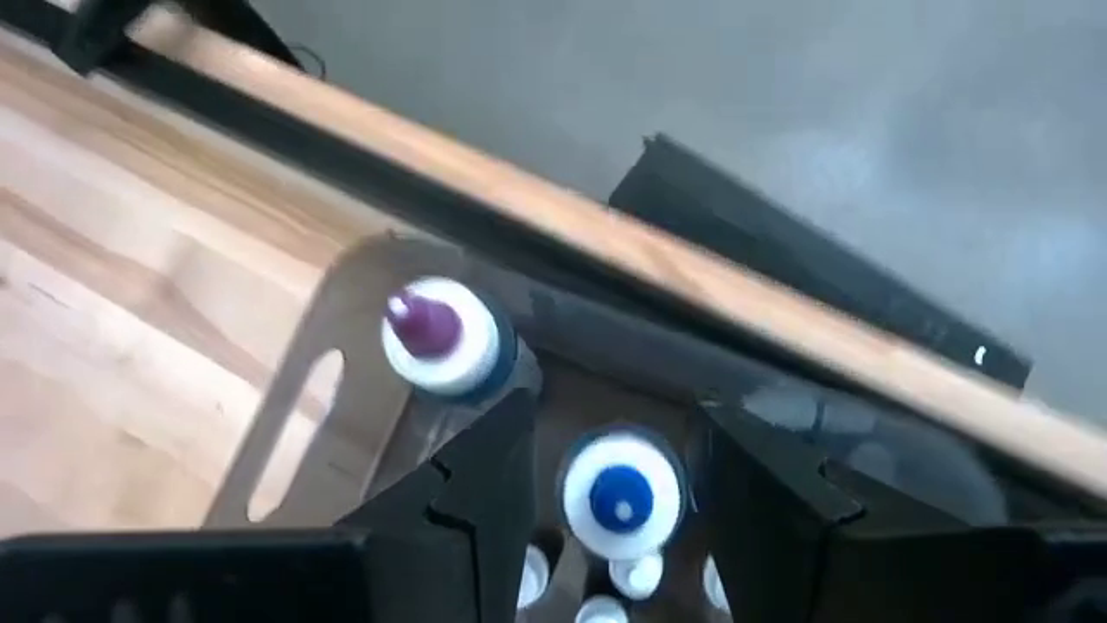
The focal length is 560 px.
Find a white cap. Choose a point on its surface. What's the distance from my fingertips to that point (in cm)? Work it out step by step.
Where the fingertips would meet: at (616, 409), depth ≈ 10.9 cm
White cap: at (635, 573), depth ≈ 17.6 cm
Forward = object depth − fingertip depth = 17.6 − 10.9 = 6.7 cm
Right of the fingertips ≈ 1.3 cm
Down from the fingertips ≈ 6.4 cm
Distance = √(forward² + right² + down²) = √(6.7² + 1.3² + 6.4²) = 9.4 cm
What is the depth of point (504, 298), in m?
0.242
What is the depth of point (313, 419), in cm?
23.9
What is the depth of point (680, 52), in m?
1.213
